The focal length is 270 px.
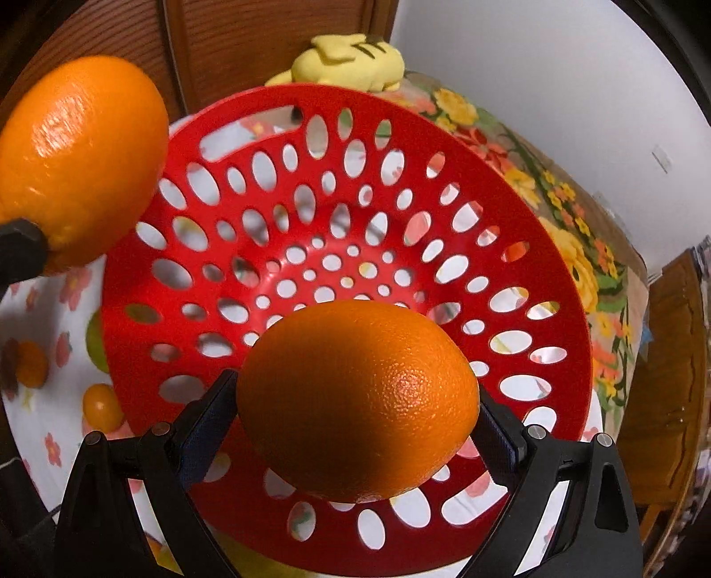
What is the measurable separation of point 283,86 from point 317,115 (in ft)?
0.11

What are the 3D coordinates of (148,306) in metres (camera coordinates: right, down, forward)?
(-0.099, 0.006, 0.109)

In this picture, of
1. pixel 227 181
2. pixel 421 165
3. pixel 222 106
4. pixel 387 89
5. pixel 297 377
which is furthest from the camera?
pixel 387 89

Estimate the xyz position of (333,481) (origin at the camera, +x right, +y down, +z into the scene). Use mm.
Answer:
(-5, 55, 67)

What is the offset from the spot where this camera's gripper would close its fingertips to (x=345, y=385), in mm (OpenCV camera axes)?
(-2, -13, -61)

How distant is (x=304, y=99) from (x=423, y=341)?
0.16m

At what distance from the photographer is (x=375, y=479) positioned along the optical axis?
6.6 cm

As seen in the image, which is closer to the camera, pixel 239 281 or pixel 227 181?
pixel 227 181

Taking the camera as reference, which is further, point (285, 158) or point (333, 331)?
point (285, 158)

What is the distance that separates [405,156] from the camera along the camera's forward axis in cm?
17.2

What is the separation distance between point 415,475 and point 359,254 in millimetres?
164

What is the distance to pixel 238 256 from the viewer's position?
17.3cm

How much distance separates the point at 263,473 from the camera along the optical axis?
93mm

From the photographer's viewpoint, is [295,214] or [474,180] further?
[295,214]

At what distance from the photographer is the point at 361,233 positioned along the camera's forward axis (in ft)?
0.68

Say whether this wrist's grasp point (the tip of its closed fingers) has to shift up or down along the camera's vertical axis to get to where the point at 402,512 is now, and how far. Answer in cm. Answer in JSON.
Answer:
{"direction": "down", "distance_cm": 11.2}

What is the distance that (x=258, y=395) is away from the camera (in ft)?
0.25

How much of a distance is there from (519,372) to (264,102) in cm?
21.5

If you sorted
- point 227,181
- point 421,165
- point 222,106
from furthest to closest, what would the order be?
point 421,165, point 227,181, point 222,106

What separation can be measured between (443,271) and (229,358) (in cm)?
15.4

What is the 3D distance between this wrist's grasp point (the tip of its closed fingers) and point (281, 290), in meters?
0.09

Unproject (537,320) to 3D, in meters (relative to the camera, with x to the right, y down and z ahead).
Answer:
(0.105, 0.014, 0.126)

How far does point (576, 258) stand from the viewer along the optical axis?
0.62 metres

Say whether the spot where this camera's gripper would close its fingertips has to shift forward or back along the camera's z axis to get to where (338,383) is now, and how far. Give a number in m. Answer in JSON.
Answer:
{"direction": "back", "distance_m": 0.061}

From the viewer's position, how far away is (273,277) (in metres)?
0.19

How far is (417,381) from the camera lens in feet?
0.23

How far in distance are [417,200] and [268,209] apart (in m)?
0.10
